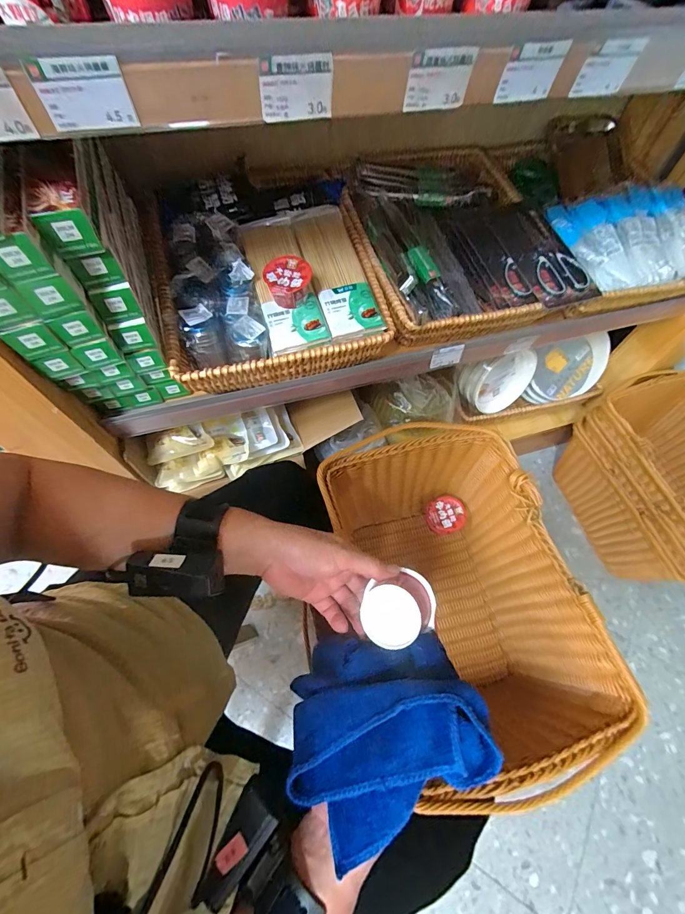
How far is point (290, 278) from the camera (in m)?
0.51
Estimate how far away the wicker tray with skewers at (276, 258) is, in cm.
60.8
